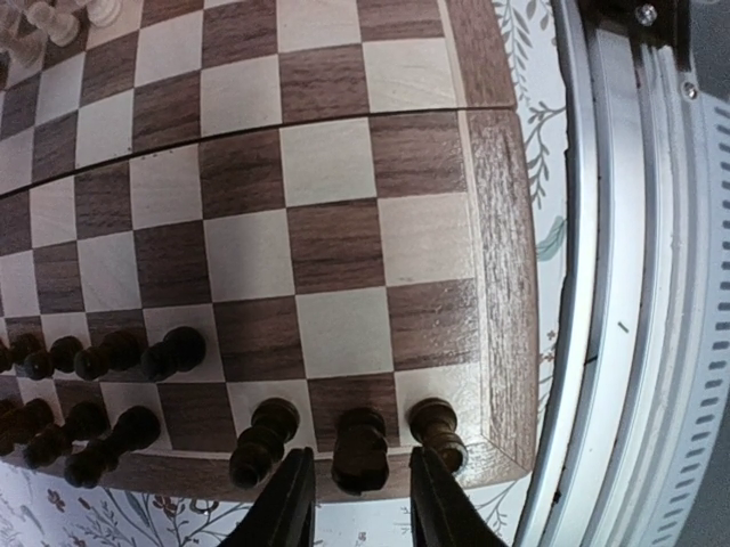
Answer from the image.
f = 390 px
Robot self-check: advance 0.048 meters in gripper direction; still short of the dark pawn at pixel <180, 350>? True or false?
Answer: False
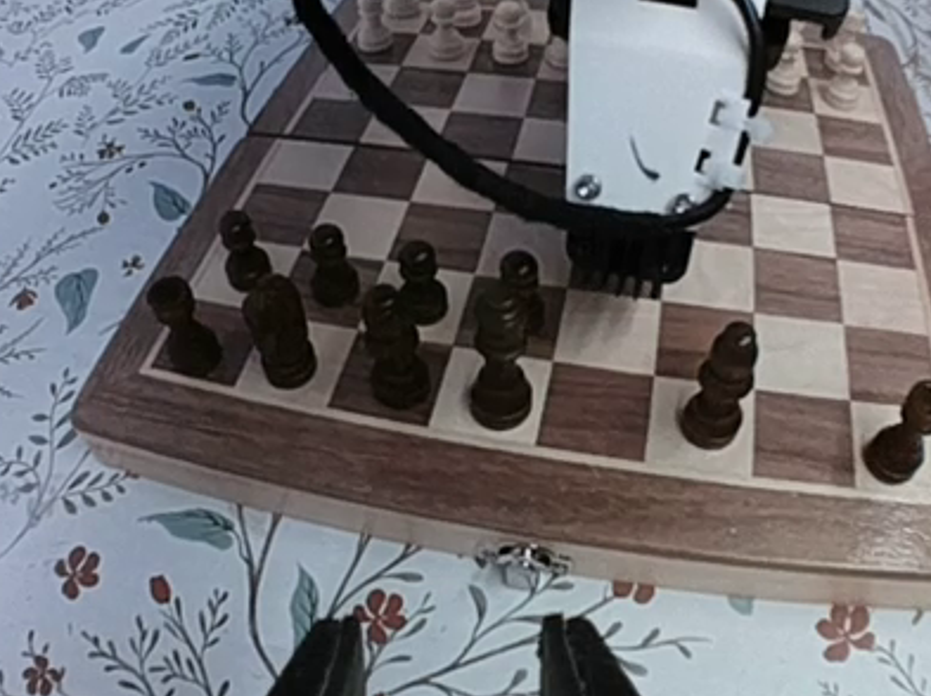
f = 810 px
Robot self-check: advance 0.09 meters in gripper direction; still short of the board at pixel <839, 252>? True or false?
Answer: True
